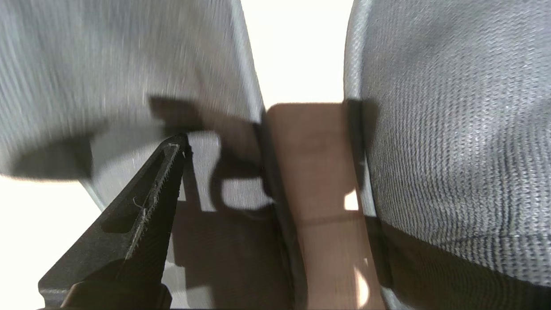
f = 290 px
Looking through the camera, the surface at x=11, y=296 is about 15.6 centimeters away.
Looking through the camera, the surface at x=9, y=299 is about 15.7 centimeters away.
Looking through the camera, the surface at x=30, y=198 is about 14.2 centimeters away.
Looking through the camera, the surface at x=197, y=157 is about 12.1 centimeters away.
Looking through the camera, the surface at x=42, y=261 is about 15.1 centimeters away.
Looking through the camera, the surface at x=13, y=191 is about 14.1 centimeters away.
